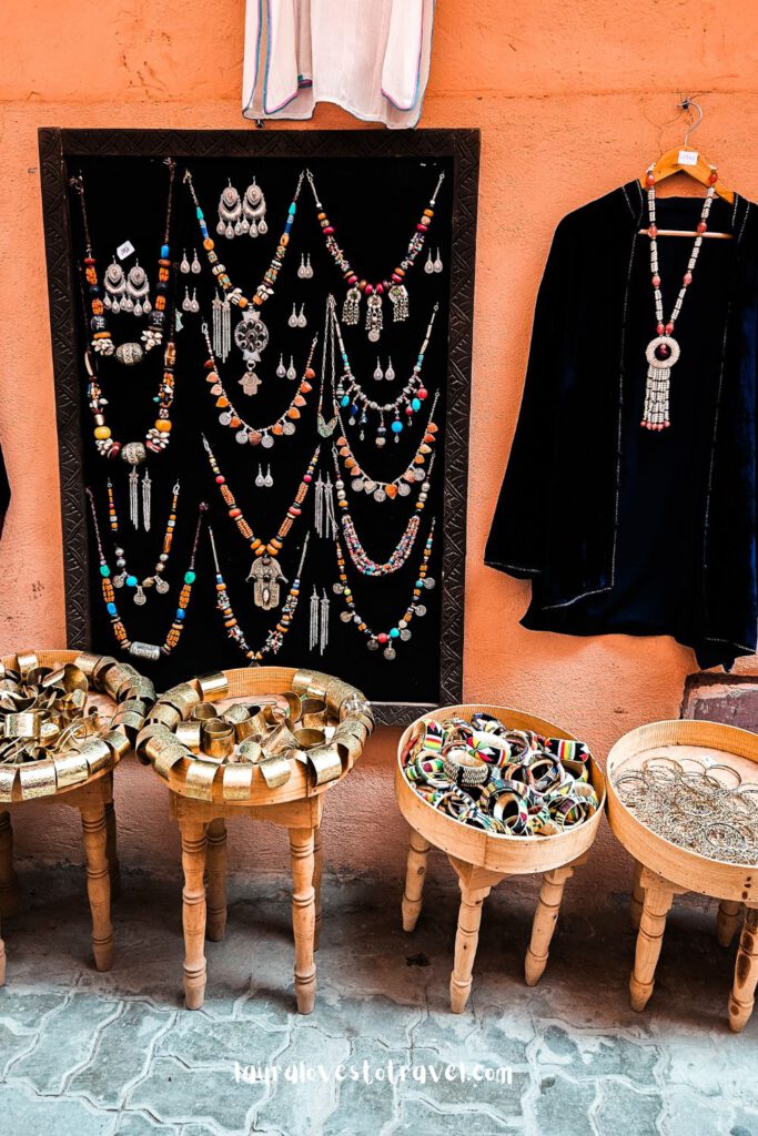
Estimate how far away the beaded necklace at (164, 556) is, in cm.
243.0
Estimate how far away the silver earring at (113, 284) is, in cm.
225.2
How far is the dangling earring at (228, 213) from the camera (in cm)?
219.3
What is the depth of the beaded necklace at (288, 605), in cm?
244.1
